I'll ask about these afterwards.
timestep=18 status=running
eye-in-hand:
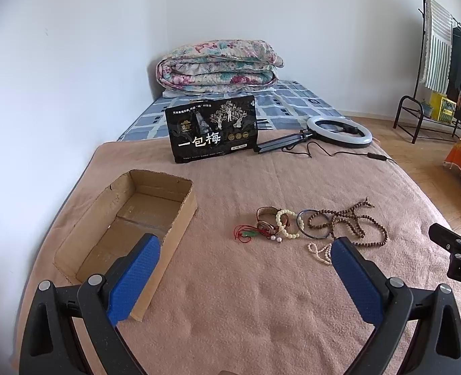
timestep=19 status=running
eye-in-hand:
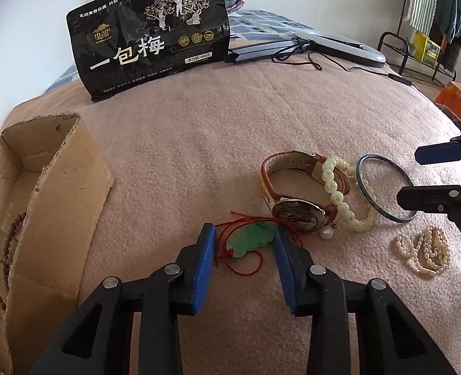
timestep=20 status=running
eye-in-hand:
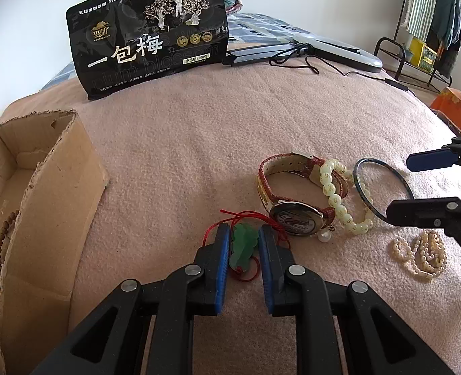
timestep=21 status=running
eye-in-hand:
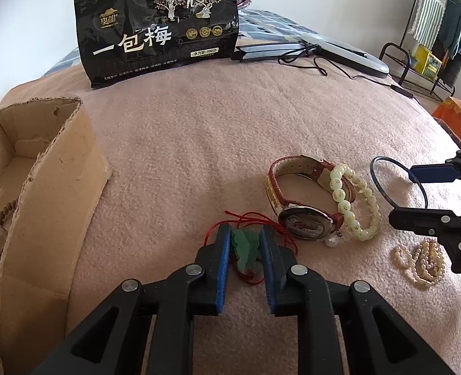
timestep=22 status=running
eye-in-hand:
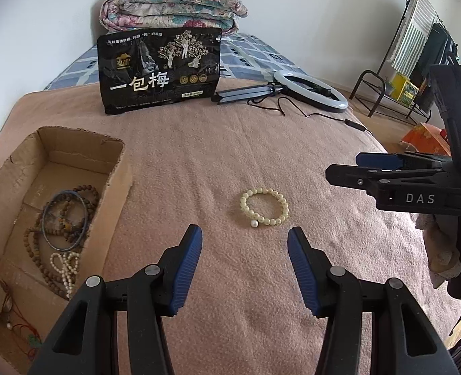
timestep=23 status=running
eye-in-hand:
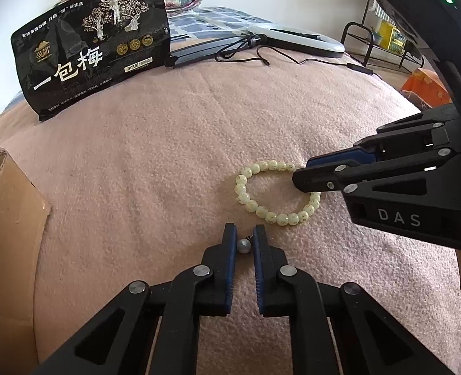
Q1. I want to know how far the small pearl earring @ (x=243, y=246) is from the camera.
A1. I'd say 0.116 metres.

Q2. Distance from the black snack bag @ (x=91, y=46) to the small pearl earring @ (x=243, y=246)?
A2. ~0.304 metres

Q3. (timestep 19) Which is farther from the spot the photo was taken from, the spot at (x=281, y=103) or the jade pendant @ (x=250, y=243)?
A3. The spot at (x=281, y=103) sits farther back.

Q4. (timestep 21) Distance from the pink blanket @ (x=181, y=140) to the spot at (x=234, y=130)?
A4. They're about 0.046 metres apart.

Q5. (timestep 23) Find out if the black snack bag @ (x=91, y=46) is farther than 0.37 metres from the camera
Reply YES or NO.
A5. NO

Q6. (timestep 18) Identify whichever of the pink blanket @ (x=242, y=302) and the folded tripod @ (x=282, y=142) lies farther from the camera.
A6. I'd go with the folded tripod.

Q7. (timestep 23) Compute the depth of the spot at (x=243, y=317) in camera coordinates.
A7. The spot at (x=243, y=317) sits about 0.094 metres away.

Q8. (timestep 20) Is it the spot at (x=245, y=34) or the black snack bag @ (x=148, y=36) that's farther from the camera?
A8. the spot at (x=245, y=34)

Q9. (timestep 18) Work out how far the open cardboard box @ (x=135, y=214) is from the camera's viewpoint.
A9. It's about 0.383 metres away.

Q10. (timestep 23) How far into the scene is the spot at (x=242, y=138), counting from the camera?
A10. It's roughly 0.173 metres from the lens.

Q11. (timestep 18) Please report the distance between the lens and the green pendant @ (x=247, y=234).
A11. The green pendant @ (x=247, y=234) sits about 0.352 metres away.

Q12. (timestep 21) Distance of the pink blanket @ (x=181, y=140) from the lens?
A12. It's about 0.164 metres away.

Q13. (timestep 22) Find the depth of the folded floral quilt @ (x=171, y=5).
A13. The folded floral quilt @ (x=171, y=5) sits about 0.669 metres away.

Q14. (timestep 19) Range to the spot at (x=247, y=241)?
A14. That's 0.118 metres.

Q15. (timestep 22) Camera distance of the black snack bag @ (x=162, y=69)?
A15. The camera is 0.320 metres from the black snack bag @ (x=162, y=69).

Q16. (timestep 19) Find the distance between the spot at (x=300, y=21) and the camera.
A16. It's about 1.150 metres away.

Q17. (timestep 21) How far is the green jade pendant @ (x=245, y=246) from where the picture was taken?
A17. Roughly 0.108 metres from the viewpoint.

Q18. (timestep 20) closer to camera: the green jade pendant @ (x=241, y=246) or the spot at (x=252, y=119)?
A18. The green jade pendant @ (x=241, y=246), it seems.

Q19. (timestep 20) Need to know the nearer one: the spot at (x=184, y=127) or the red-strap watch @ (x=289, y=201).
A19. The red-strap watch @ (x=289, y=201) sits closer.

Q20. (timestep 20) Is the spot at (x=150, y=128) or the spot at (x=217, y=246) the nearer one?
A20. The nearer one is the spot at (x=217, y=246).

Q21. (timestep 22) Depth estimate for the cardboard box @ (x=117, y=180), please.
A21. Its depth is about 0.179 metres.

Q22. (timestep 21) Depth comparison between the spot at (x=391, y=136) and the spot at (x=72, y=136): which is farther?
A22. The spot at (x=391, y=136) sits farther back.

